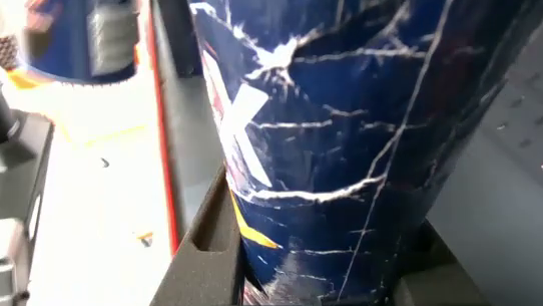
- Who's farther from the camera here, pixel 8,276 or pixel 498,204? Reply in plain English.
- Pixel 8,276 is more distant.
- Who's farther from the camera here, pixel 188,110 or pixel 41,178? Reply in plain English.
- Pixel 41,178 is more distant.
- Who's farther from the camera here, pixel 20,273 or pixel 494,199? Reply in plain English.
- Pixel 20,273 is more distant.
- Pixel 41,178 from pixel 8,276, distance? Reply in plain English.
- About 13.9cm apart.
